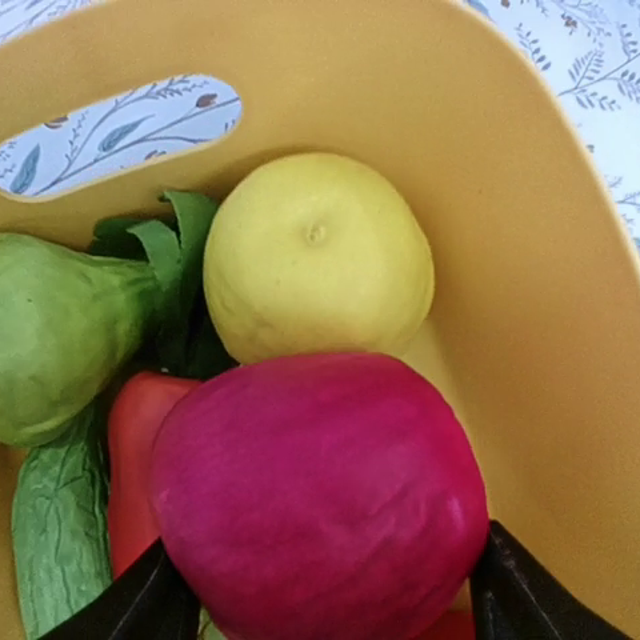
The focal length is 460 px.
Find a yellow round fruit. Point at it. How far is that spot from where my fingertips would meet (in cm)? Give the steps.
Where the fingertips would meet: at (335, 544), depth ≈ 9.4 cm
Yellow round fruit: at (318, 255), depth ≈ 11.6 cm
Forward = object depth - fingertip depth = 11.6 - 9.4 = 2.2 cm
Right of the fingertips ≈ -0.4 cm
Down from the fingertips ≈ -6.7 cm
Total distance = √(forward² + right² + down²) = √(2.2² + (-0.4)² + (-6.7)²) = 7.1 cm
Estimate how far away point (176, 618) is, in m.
0.075
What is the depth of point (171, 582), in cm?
7.3
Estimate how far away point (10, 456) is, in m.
0.148
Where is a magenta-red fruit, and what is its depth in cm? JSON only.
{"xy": [318, 495], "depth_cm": 6.9}
